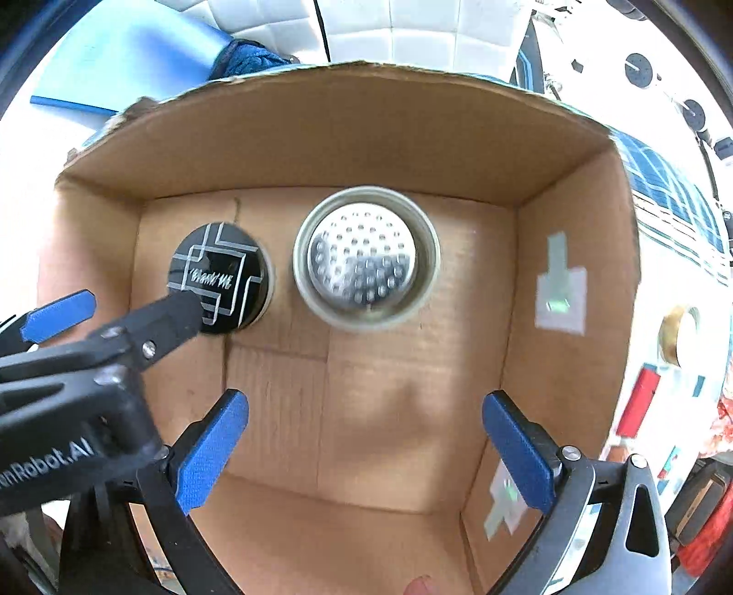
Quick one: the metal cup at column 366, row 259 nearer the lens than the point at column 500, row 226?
Yes

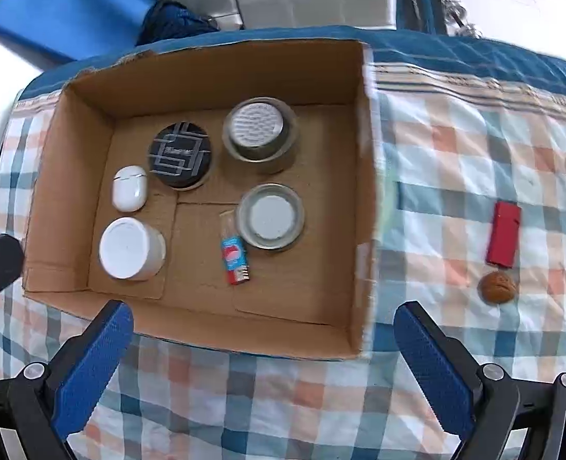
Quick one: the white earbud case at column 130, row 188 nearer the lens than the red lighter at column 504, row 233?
No

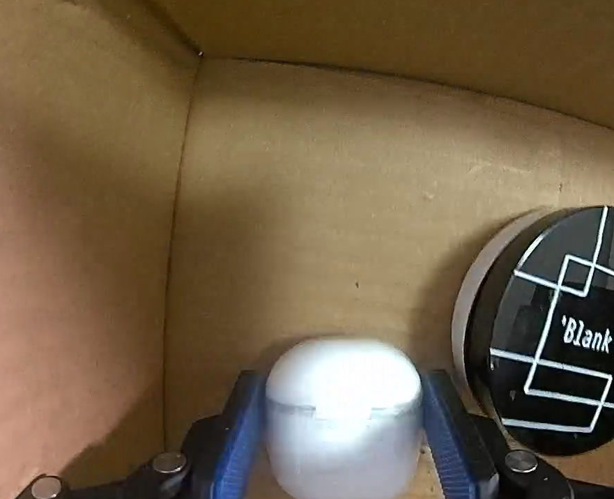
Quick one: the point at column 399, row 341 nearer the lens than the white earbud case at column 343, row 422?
No

